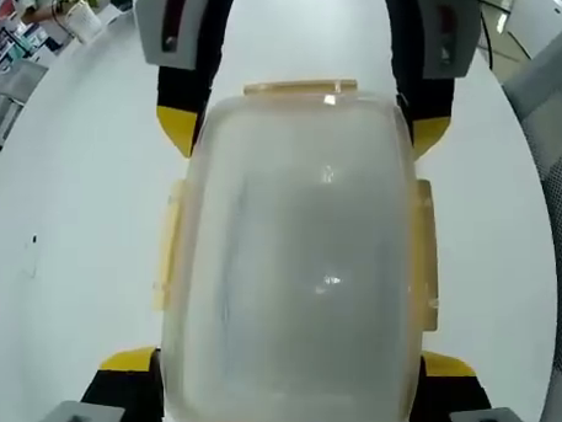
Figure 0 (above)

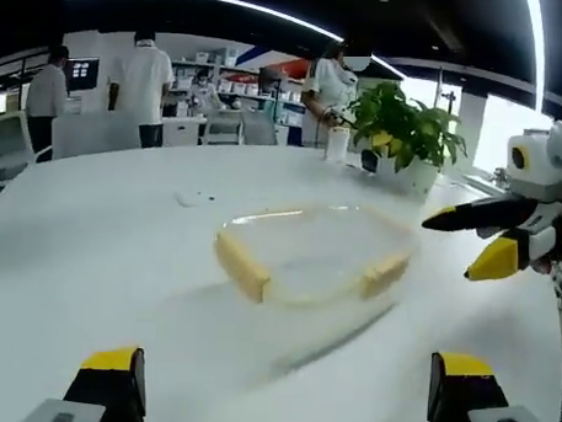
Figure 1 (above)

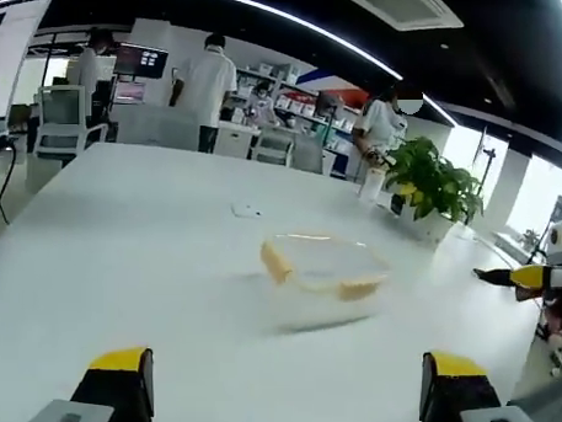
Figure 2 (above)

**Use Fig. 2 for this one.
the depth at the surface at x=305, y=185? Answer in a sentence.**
I'd say 101.5 centimeters.

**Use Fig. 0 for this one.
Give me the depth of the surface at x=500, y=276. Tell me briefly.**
Somewhere near 13.6 centimeters.

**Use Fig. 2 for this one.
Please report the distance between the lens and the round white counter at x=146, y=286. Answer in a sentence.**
Its depth is about 27.7 centimeters.

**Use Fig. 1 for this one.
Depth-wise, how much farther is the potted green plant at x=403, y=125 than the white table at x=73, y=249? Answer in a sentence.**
Depth difference is 41.4 centimeters.

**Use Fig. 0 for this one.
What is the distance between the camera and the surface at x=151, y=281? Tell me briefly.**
Maybe 18.3 centimeters.

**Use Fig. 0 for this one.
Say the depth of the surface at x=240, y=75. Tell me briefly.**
About 24.7 centimeters.

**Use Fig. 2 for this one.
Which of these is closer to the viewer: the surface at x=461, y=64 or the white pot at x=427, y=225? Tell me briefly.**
The white pot at x=427, y=225, it seems.

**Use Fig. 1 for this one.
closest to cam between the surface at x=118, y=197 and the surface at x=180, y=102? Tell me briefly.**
The surface at x=118, y=197.

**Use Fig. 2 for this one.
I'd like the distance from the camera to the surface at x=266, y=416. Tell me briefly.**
Somewhere near 17.0 centimeters.

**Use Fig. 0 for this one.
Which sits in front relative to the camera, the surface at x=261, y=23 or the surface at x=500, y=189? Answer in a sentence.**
The surface at x=500, y=189 sits closer.

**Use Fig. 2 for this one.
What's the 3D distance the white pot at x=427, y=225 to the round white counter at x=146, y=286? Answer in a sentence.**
That's roughly 81.3 centimeters.

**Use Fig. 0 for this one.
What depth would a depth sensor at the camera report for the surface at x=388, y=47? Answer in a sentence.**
I'd say 23.4 centimeters.

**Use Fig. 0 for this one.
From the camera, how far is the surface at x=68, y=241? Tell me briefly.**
Depth: 21.9 centimeters.

